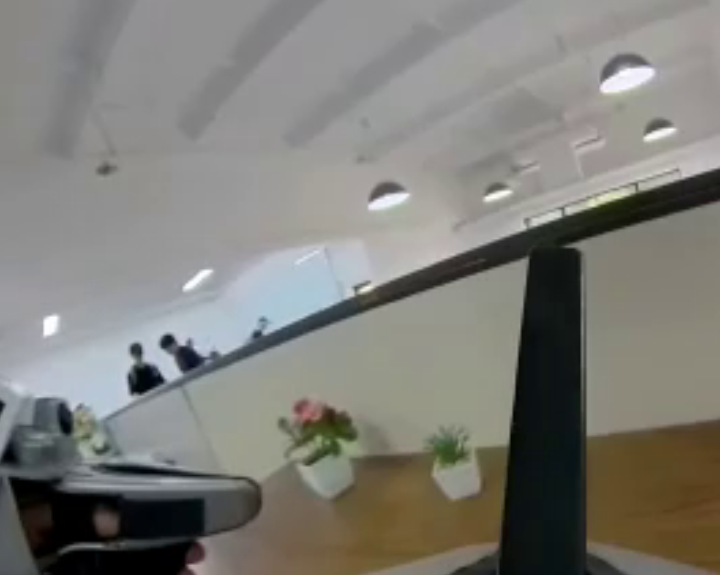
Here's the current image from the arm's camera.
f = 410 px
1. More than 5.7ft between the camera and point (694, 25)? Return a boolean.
True
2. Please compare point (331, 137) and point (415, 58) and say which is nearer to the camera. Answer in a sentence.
Of point (331, 137) and point (415, 58), the one in front from the camera's view is point (415, 58).
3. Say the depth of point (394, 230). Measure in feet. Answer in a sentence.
Along the camera's viewing axis, point (394, 230) is 19.6ft out.
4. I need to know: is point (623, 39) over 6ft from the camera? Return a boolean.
True
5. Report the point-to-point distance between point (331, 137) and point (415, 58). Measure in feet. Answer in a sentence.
distance from point (331, 137) to point (415, 58) is roughly 4.9ft
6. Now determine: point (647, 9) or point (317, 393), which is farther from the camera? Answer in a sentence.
Of point (647, 9) and point (317, 393), the one with the larger depth is point (647, 9).
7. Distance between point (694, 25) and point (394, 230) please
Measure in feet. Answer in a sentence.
The real-world distance between point (694, 25) and point (394, 230) is approximately 14.8ft.
